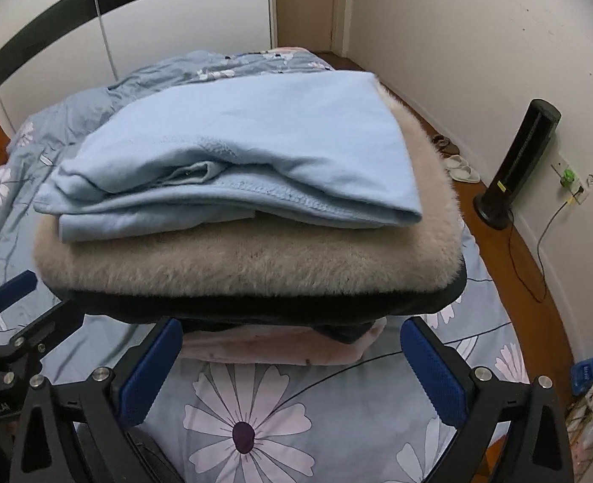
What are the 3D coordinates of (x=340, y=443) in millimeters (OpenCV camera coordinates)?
(60, 268, 268)

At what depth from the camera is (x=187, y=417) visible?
0.29 metres

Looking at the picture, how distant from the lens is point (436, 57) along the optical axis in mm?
1339

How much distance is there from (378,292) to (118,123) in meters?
0.24

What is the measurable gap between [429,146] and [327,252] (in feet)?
0.41

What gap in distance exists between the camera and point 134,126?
0.505 feet

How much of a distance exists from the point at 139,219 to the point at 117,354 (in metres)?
0.37

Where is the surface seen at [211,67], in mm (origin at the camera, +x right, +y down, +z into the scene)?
(-338, -705, 839)

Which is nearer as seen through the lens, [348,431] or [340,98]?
[340,98]

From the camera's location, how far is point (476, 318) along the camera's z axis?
0.35 m

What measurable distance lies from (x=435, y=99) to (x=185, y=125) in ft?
6.74

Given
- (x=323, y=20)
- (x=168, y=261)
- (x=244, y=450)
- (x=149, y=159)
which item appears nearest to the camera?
(x=149, y=159)

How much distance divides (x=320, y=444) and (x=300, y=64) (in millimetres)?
1175

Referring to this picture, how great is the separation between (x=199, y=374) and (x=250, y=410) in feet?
0.30

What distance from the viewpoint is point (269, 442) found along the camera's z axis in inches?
10.67

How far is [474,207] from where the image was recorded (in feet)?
3.88

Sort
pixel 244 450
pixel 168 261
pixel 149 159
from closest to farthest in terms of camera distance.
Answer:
pixel 149 159 < pixel 168 261 < pixel 244 450

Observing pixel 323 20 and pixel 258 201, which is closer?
pixel 258 201

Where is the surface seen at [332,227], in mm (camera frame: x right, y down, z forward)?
(19, -7, 132)

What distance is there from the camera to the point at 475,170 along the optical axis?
137.0 centimetres

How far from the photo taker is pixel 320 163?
0.12 meters

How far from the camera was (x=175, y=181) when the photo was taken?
114 mm

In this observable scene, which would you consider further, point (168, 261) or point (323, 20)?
point (323, 20)
